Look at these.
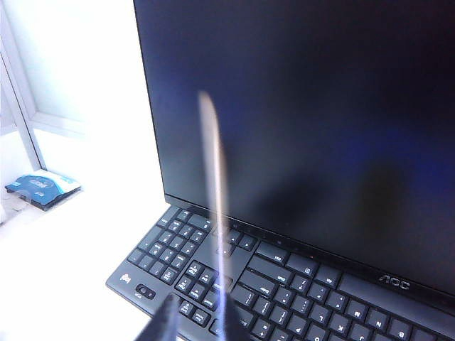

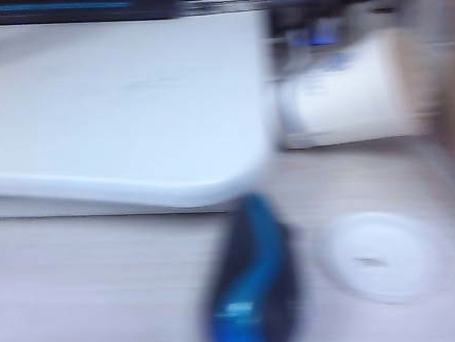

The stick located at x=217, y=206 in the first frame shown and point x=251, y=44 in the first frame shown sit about 19.4 cm from each other.
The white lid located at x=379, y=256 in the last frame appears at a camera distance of 28.3 cm.
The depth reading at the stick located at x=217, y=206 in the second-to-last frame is 38.3 cm.
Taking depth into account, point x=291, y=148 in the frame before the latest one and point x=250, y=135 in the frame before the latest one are 4.2 cm apart.
